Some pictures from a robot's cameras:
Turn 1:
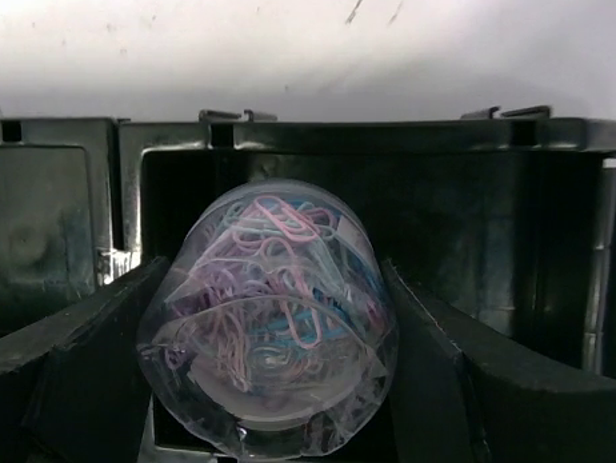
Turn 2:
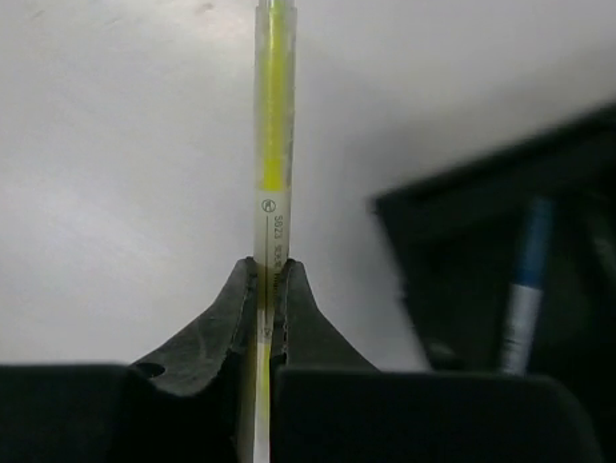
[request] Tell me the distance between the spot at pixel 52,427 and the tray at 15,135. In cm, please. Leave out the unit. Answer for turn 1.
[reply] 12.0
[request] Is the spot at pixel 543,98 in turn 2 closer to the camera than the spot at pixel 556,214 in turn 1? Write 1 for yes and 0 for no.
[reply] 0
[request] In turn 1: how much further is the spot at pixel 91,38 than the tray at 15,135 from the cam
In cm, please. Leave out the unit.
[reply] 7.2
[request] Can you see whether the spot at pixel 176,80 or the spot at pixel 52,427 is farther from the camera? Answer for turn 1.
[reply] spot at pixel 176,80
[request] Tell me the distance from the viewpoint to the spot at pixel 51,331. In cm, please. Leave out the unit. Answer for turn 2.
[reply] 26.4
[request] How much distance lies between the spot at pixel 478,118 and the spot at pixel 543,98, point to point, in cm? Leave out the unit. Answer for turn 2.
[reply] 3.1
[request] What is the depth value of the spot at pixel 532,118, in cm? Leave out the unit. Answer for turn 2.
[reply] 24.4
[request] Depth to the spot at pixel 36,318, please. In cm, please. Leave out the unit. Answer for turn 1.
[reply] 26.2
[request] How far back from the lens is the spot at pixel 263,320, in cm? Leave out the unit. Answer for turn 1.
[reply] 11.3
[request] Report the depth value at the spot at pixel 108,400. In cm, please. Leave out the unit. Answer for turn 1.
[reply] 10.4
